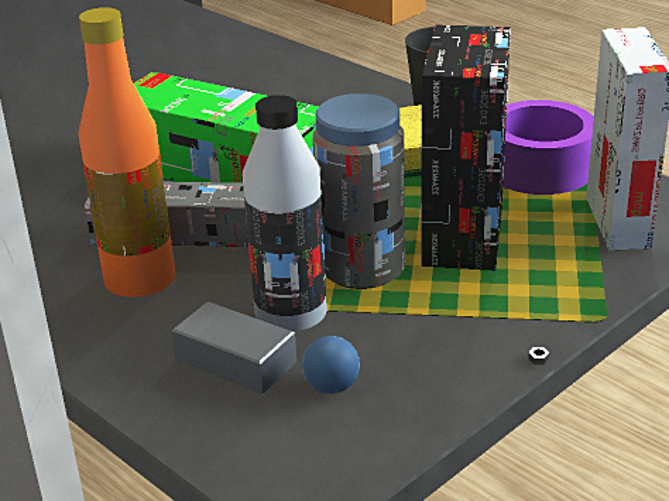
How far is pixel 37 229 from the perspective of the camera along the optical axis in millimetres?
1073

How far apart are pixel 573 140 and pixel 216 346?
1.334ft

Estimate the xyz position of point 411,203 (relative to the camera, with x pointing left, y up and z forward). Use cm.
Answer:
(-7.0, 4.3, 108.5)

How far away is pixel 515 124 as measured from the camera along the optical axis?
3.751 ft

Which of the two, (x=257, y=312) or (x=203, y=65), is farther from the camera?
(x=203, y=65)

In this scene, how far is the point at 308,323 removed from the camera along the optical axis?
92.4cm

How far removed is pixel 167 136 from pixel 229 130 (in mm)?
75

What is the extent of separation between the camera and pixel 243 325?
0.883m

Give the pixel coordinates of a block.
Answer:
(234, 346)

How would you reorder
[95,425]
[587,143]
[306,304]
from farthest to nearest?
[587,143] → [306,304] → [95,425]

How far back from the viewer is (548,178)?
42.53 inches

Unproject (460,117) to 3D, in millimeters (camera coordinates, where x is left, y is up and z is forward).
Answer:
(-97, 102, 916)

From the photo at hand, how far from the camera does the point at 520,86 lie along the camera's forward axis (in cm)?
274.6

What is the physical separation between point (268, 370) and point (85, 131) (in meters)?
0.233

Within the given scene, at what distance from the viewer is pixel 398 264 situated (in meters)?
0.969

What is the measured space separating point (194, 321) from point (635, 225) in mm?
379

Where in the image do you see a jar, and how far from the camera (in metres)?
(362, 189), 0.913 metres

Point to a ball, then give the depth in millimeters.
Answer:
(330, 364), 832 millimeters

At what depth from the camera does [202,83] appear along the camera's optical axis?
1.147 meters

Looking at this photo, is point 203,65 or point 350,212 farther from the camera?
point 203,65
